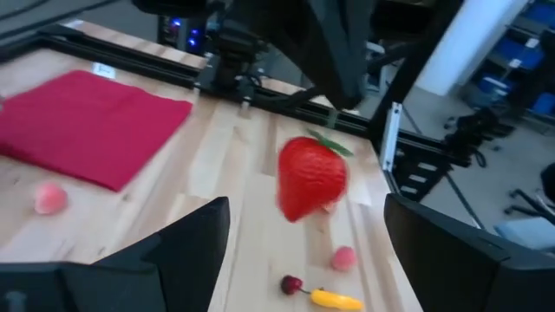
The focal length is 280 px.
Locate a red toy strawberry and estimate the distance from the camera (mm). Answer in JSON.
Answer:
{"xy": [310, 177], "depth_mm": 112}

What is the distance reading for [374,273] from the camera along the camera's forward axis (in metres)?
0.38

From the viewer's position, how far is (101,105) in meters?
0.47

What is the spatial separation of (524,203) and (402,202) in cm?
341.3

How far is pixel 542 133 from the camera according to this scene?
15.456ft

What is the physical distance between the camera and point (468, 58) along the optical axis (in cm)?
420.8

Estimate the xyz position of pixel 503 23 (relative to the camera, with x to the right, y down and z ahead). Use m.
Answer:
(3.247, -1.965, 4.045)

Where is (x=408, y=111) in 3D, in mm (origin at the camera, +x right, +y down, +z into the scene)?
(1624, -598, 3535)

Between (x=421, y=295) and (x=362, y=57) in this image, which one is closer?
(x=421, y=295)

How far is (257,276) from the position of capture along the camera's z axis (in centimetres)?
32.4

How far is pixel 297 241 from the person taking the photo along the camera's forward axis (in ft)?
1.25

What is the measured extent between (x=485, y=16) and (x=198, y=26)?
4.05 metres

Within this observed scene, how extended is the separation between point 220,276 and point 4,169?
28.5 cm

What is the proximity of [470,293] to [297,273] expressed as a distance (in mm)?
301

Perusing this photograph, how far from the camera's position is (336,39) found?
0.404 ft

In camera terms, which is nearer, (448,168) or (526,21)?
(448,168)

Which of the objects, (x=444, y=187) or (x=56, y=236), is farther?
(x=444, y=187)

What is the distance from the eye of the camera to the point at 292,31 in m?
0.15
